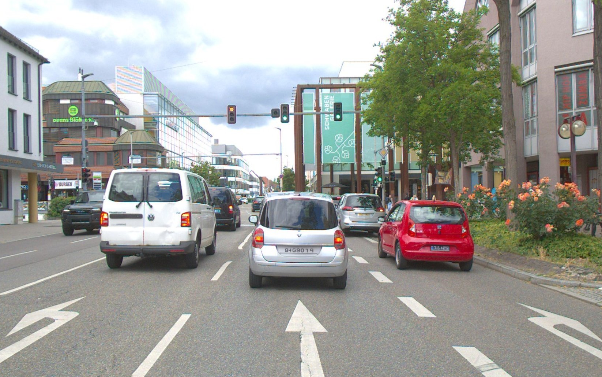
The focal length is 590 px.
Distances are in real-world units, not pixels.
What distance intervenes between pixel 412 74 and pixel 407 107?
1228 millimetres

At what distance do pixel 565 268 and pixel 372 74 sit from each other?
21.2m

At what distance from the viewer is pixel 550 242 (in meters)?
13.9

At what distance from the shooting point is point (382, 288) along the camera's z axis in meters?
9.75

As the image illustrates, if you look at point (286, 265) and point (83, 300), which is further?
point (286, 265)

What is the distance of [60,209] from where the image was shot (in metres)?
59.7

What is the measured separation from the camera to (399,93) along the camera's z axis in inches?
908

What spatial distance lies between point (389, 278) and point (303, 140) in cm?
5358

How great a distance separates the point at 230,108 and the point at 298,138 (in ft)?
100

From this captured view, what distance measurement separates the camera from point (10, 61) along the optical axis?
35.8 meters

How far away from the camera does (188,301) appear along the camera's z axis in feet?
27.7

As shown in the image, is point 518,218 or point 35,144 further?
point 35,144

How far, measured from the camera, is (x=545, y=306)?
8573 millimetres

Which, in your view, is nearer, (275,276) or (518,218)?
(275,276)

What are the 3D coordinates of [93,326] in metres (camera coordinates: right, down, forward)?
(-2.41, 1.52, 6.82)

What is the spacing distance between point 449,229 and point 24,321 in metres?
8.30

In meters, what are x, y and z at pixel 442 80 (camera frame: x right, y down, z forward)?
(5.70, -4.13, 23.83)

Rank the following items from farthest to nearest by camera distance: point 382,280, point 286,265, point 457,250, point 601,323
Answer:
point 457,250 > point 382,280 > point 286,265 > point 601,323

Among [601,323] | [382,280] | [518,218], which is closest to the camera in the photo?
[601,323]

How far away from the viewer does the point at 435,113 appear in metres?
21.0

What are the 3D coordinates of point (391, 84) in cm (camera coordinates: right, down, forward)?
(371, -404, 2413)

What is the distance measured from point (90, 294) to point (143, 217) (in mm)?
2658

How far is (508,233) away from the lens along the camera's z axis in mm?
16819
